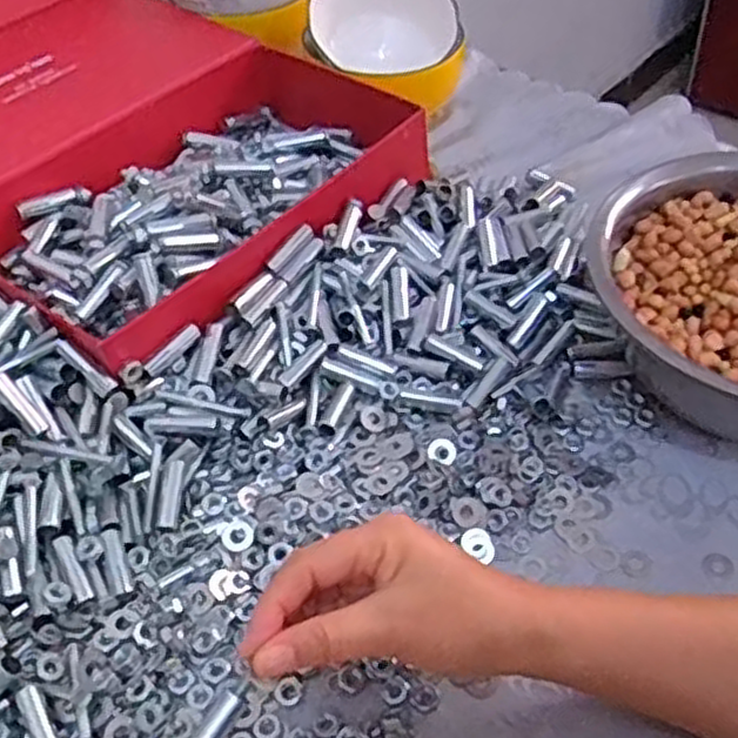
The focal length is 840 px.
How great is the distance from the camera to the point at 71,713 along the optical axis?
403 mm

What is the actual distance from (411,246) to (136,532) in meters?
0.26

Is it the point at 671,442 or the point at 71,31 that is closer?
the point at 671,442

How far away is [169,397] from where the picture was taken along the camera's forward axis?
50.7 centimetres

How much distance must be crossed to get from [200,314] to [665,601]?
31.5 cm

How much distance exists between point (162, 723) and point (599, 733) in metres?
0.21

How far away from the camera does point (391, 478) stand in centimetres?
48.4

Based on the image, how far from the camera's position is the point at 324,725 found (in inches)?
15.63

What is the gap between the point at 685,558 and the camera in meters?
0.45

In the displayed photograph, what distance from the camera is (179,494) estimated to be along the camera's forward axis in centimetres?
47.5

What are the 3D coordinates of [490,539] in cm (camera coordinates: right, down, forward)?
(6.8, 9.5, 45.8)

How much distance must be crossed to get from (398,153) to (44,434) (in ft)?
1.04

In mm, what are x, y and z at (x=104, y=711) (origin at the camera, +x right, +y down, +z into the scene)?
(-125, 163, 403)

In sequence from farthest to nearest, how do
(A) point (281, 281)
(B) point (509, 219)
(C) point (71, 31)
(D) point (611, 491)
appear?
(C) point (71, 31)
(B) point (509, 219)
(A) point (281, 281)
(D) point (611, 491)

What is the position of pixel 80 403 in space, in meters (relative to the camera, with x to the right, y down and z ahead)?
(-0.164, 0.021, 0.497)

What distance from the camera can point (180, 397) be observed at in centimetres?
50.7

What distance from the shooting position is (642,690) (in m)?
0.35

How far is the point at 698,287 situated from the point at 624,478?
131 mm

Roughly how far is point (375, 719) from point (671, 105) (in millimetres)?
571

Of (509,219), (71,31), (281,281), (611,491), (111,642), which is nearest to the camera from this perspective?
(111,642)

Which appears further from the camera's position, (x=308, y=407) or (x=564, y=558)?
(x=308, y=407)

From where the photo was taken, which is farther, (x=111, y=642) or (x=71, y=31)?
(x=71, y=31)

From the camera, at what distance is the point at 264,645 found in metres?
0.34
